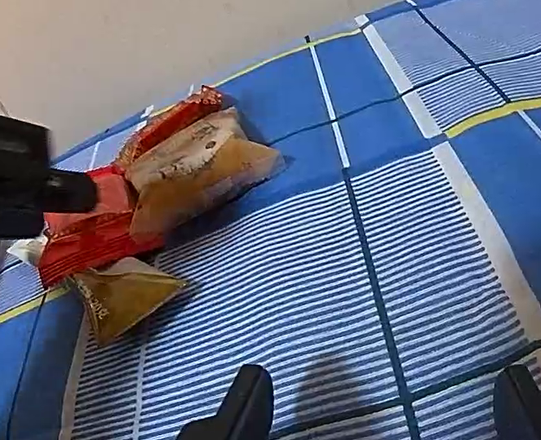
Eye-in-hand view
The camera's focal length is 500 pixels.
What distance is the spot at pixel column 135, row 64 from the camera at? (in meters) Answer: The distance between the lens and the spot at pixel column 135, row 64 is 0.404 meters.
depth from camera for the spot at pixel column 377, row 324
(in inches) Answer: Measured from the camera, the spot at pixel column 377, row 324 is 5.8 inches away.
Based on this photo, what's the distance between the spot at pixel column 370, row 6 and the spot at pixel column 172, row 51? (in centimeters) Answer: Taking depth into account, the spot at pixel column 370, row 6 and the spot at pixel column 172, row 51 are 16.6 centimeters apart.
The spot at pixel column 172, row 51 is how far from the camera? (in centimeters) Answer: The spot at pixel column 172, row 51 appears at a camera distance of 39.9 centimeters.
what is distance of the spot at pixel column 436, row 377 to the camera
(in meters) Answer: The spot at pixel column 436, row 377 is at a depth of 0.126 meters.
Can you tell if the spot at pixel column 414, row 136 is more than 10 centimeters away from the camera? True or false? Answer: true
